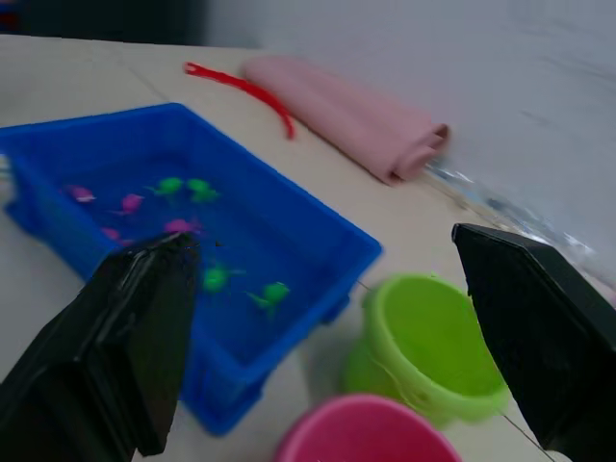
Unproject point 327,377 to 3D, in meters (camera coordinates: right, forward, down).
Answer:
(0.016, 0.291, 0.116)

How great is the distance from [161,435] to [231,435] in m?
0.200

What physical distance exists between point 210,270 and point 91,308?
0.270 m

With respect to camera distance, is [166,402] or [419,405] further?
[419,405]

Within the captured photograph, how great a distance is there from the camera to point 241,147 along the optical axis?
36.4 cm

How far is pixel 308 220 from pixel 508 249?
26.8 cm

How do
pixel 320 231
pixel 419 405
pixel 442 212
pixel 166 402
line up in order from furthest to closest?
pixel 442 212 → pixel 320 231 → pixel 419 405 → pixel 166 402

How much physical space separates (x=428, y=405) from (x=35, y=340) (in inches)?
8.34

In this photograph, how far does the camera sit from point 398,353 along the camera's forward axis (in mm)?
223

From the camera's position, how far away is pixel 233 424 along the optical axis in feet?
0.778

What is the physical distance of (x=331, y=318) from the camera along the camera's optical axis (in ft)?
1.067

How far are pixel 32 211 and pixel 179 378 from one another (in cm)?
28.1

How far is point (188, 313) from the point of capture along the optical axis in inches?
3.39

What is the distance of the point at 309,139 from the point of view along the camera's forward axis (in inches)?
25.33

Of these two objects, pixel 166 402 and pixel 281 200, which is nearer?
pixel 166 402

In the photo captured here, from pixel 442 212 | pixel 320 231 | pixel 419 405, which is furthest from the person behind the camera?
pixel 442 212

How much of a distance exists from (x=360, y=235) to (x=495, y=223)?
14.70 inches

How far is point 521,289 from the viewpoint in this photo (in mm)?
70

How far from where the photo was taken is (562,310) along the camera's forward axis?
0.061 metres

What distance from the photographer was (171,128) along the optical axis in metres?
0.394

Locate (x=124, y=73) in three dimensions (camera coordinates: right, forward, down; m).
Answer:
(-0.298, 0.609, -0.251)

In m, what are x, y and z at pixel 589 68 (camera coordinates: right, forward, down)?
(0.404, 0.533, -0.228)

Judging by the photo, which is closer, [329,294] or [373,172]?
[329,294]
